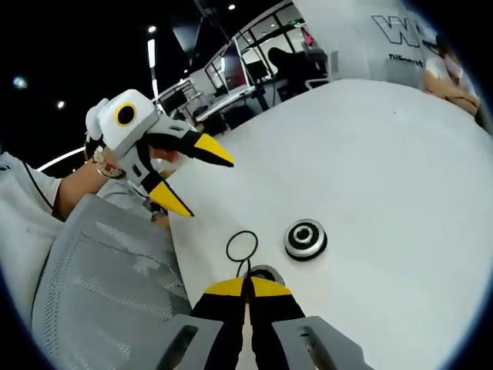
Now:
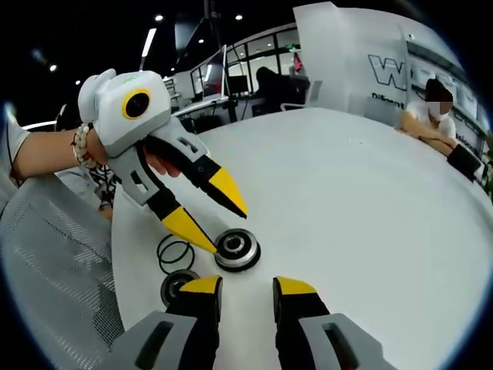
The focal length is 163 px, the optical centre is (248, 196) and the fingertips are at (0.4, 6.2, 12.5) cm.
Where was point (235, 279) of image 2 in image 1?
[306, 268]
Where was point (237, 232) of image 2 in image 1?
[305, 222]
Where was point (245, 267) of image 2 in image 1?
[314, 255]
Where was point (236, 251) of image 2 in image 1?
[305, 241]
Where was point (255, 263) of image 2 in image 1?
[322, 251]
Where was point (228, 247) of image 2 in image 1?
[298, 237]
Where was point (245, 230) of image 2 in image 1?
[311, 220]
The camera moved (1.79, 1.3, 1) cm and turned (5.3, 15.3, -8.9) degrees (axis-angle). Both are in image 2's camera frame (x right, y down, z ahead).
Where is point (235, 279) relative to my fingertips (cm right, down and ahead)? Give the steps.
In image 1: (306, 268)
Lens distortion: too large to triangulate
Depth ≈ 13.4 cm
Right of the camera ≈ -1.2 cm
Down from the camera ≈ 7.5 cm
From the fingertips = (right, down, depth) - fingertips = (-1.2, 7.5, 13.4) - (0.4, 6.2, 12.5) = (-1.6, 1.3, 0.9) cm
Would the fingertips close on that exact spot? maybe
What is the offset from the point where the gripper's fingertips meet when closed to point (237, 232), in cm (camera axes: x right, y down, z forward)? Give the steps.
In image 1: (305, 222)
Lens distortion: too large to triangulate
Depth ≈ 15.3 cm
Right of the camera = (x - centre x) * depth / focal length = (237 - 248) * 15.3 / 163 = -1.0 cm
Down from the camera = (y - centre y) * depth / focal length = (232 - 196) * 15.3 / 163 = 3.4 cm
From the fingertips = (right, down, depth) - fingertips = (-1.0, 3.4, 15.3) - (0.4, 6.2, 12.5) = (-1.4, -2.8, 2.8) cm
Would the fingertips close on that exact spot? no
